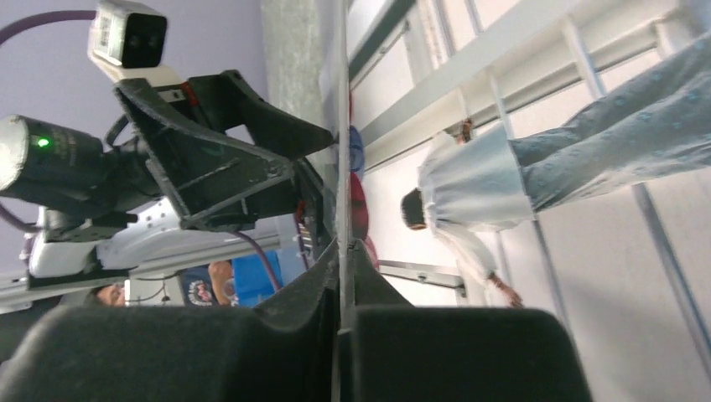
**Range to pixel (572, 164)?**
It's 11.4 cm away.

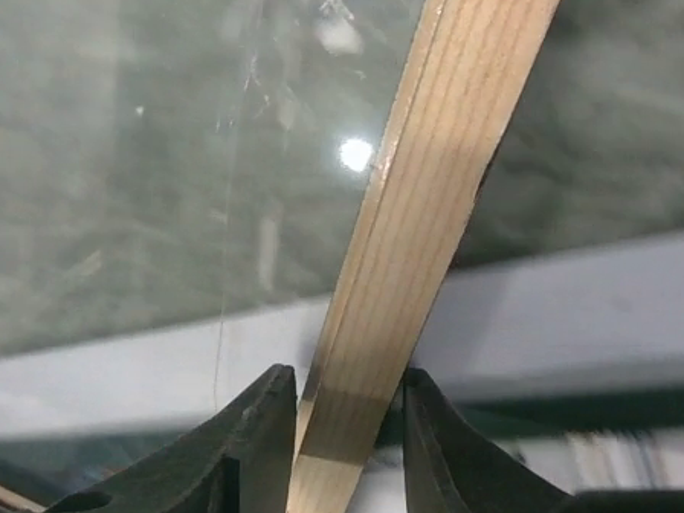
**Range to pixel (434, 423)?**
It's 10.2 cm away.

